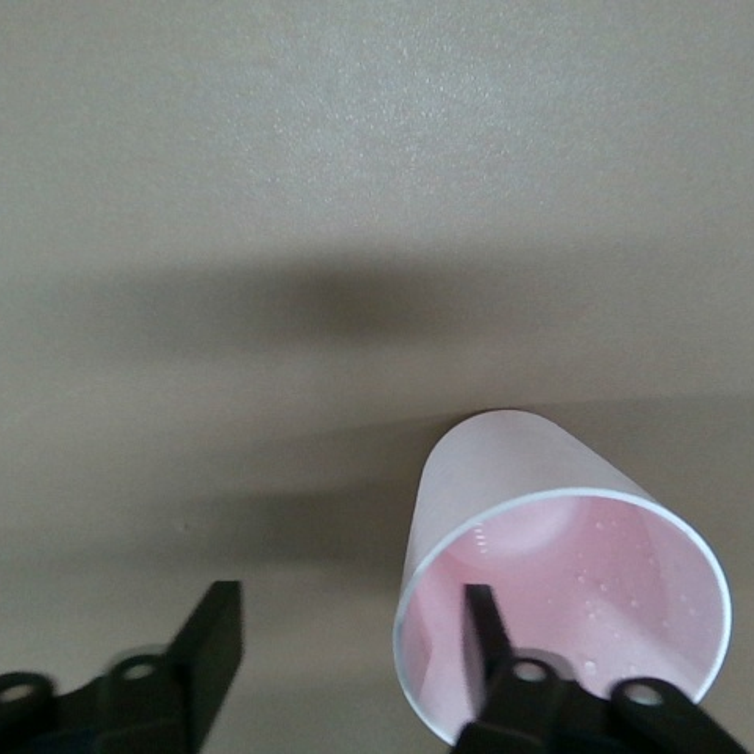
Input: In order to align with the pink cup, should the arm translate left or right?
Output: right
